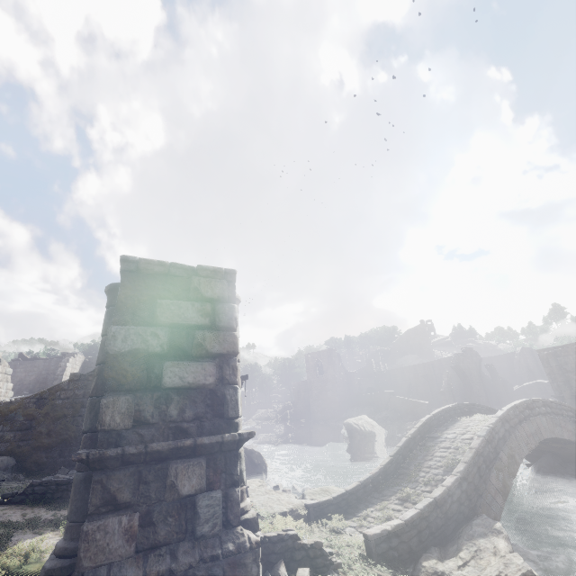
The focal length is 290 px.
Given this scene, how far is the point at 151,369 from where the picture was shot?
18.8 feet

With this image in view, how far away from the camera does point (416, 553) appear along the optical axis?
8531 millimetres

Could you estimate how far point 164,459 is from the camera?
5238 mm

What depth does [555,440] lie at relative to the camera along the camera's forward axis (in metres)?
14.2

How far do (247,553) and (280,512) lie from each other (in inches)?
288

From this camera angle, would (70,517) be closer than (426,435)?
Yes

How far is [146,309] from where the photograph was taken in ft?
20.0

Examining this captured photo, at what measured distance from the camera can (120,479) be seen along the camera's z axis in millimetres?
4895

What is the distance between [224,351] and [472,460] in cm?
1050

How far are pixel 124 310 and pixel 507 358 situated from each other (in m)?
55.6

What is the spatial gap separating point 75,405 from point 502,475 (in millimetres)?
18737

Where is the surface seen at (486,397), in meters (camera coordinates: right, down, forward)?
(23.84, 13.13, 34.59)

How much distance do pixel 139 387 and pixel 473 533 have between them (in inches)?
407

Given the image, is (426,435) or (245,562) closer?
(245,562)

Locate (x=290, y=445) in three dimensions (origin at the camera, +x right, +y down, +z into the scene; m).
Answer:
(0.31, 21.65, 39.47)

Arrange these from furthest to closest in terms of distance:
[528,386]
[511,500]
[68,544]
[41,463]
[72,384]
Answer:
[528,386] → [511,500] → [72,384] → [41,463] → [68,544]

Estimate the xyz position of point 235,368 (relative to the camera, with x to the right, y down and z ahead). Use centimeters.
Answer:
(-118, 180, 645)

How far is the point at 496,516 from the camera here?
396 inches

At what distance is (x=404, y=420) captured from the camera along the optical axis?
37281mm

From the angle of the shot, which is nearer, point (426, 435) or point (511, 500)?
point (426, 435)

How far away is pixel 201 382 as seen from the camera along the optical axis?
595cm

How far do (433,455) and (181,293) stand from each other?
13314 millimetres

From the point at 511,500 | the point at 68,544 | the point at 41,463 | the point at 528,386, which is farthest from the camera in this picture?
the point at 528,386
